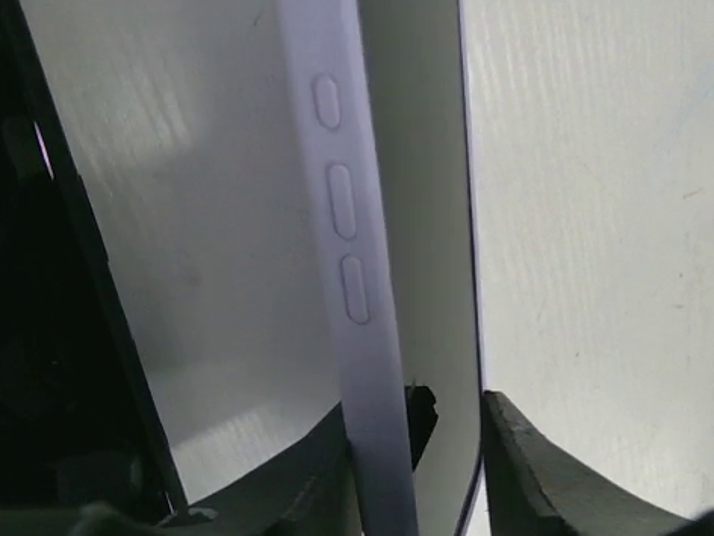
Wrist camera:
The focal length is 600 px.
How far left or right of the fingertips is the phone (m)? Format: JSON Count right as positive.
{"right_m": -0.007}
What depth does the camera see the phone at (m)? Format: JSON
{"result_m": 0.084}
